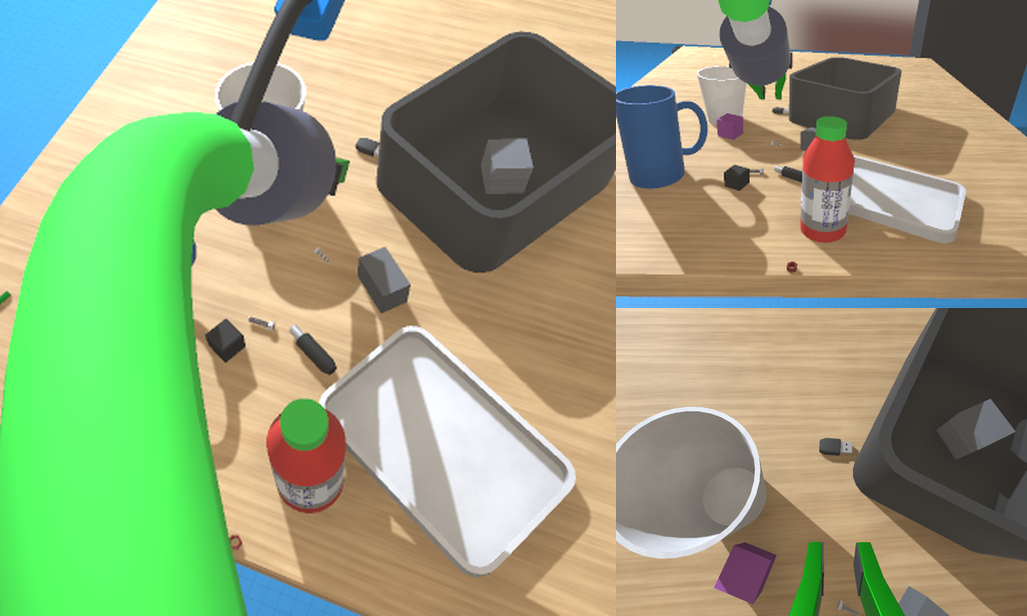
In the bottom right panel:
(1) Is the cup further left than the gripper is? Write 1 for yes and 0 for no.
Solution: 1
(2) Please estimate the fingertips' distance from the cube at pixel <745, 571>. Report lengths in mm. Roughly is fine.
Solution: 76 mm.
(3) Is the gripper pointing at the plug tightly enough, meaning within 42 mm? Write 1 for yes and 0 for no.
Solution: 1
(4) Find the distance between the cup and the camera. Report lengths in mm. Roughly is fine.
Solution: 172 mm.
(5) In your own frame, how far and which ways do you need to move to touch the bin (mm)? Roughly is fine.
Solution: Right 127 mm, up 68 mm and forward 167 mm.
